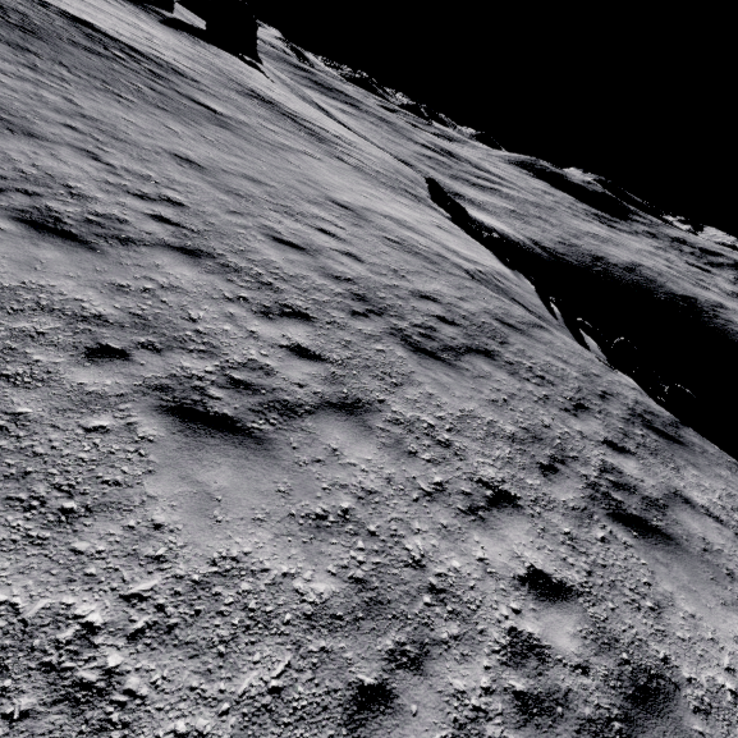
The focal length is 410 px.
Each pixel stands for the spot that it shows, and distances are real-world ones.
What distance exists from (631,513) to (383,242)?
359 inches

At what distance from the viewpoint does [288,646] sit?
2925 millimetres

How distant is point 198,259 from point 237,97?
62.5ft

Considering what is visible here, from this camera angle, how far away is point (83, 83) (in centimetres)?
1226

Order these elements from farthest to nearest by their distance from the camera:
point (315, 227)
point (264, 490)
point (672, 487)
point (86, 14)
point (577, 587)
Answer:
1. point (86, 14)
2. point (315, 227)
3. point (672, 487)
4. point (577, 587)
5. point (264, 490)

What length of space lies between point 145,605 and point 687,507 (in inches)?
305

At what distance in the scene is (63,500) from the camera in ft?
10.4

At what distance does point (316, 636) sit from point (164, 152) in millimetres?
11493

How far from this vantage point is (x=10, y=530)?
290cm

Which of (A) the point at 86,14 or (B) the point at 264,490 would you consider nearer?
(B) the point at 264,490

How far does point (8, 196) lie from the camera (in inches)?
248

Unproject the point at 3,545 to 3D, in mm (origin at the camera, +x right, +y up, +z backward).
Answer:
(-2426, -1176, -2815)

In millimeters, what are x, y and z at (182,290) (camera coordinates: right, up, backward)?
(-2670, 1125, -6016)

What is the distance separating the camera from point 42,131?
8598mm

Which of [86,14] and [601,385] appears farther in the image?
[86,14]

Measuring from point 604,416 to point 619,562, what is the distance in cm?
396

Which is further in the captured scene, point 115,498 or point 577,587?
point 577,587

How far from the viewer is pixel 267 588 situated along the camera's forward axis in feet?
10.5

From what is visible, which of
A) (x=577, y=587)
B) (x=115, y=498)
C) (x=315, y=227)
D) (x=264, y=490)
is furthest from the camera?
(x=315, y=227)

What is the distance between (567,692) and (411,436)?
2.90 m

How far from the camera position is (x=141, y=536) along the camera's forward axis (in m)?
3.17

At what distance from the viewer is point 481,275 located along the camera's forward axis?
45.6ft

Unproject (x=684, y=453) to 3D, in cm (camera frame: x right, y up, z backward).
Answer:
(667, -177, -834)
